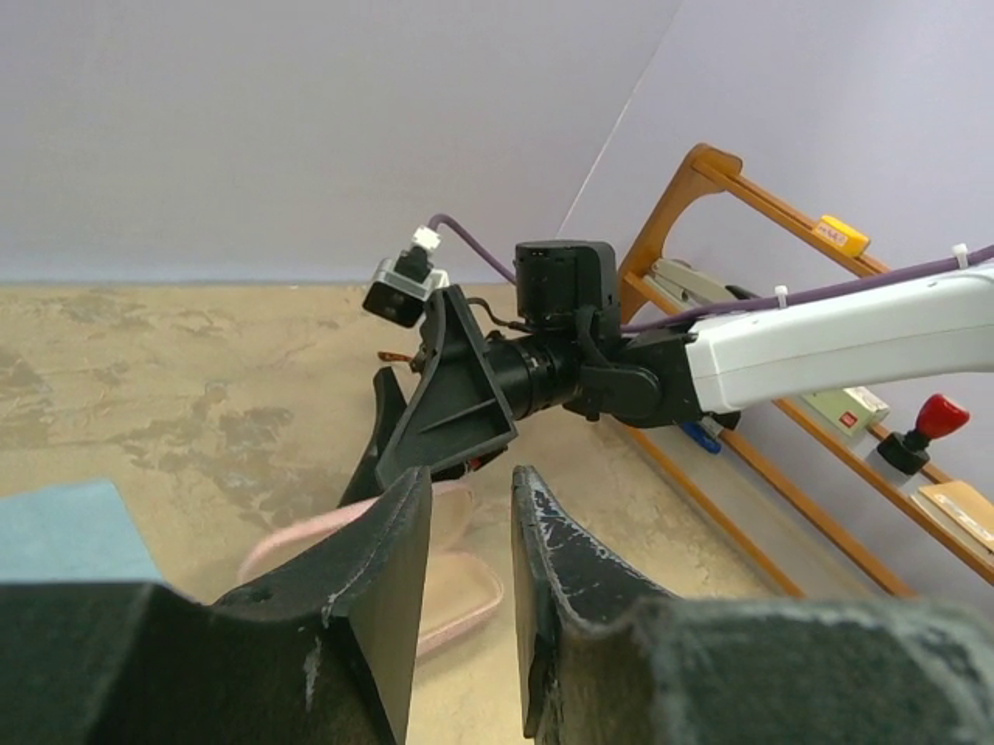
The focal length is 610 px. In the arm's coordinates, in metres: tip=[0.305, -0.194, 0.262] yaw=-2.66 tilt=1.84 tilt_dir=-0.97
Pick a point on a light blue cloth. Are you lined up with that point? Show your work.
Light blue cloth: pixel (70, 534)
Spot straight below the gripper: below the image
Offset right in the image: about -0.155 m
Offset up in the image: about 0.135 m
Image right, in the arm's axes = (cos(yaw), sin(yaw)) = (cos(-2.66), sin(-2.66)) = (-0.886, -0.463)
Image up, in the arm's axes = (-sin(yaw), cos(yaw)) = (0.463, -0.886)
Move = offset right * image right + offset up * image up = -0.155 * (-0.886, -0.463) + 0.135 * (0.463, -0.886) = (0.200, -0.048) m
New position = tip + move = (0.305, -0.194) + (0.200, -0.048) = (0.505, -0.242) m
Length of the move = sqrt(0.200^2 + (-0.048)^2) = 0.206 m
Lined up (within 0.02 m)? 0.206 >= 0.02, so no
